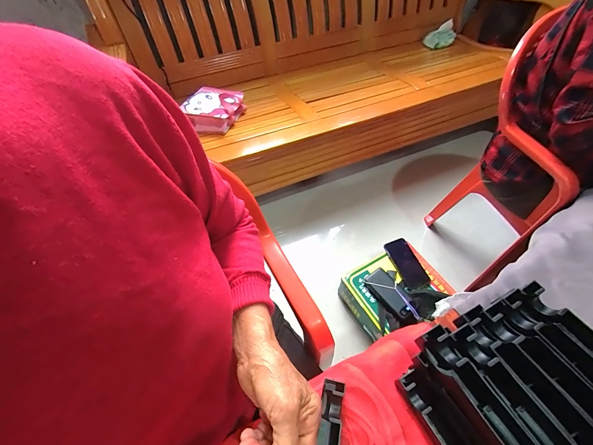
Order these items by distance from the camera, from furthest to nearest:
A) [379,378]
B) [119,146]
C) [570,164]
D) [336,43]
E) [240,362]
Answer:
1. [336,43]
2. [570,164]
3. [379,378]
4. [240,362]
5. [119,146]

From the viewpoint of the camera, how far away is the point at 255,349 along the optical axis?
25.2cm

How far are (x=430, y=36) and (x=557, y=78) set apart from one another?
49.30 inches

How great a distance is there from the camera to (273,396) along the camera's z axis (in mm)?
221

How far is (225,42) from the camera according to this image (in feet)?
3.806

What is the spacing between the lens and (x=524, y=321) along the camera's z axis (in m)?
0.278

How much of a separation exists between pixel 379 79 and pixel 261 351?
1.354 metres

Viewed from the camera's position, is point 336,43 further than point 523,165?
Yes

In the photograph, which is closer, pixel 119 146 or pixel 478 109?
pixel 119 146

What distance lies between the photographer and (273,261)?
17.48 inches

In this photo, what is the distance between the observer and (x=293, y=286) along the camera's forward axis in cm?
42.2

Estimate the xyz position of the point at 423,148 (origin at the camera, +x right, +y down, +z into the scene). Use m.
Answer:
(0.666, -0.389, 1.392)

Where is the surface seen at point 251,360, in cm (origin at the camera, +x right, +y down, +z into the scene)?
(-4.2, 13.0, 24.9)

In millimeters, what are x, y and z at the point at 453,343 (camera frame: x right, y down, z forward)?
(159, 122, 268)

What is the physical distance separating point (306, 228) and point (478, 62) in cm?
112.5

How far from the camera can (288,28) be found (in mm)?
1221

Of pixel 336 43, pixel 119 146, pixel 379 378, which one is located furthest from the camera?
pixel 336 43

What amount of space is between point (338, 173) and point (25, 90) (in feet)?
3.664

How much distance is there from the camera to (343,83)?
51.03 inches

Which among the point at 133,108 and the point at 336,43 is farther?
the point at 336,43

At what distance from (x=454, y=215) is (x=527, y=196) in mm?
407

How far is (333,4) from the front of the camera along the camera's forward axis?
4.111ft

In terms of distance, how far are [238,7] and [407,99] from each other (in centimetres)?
80.3
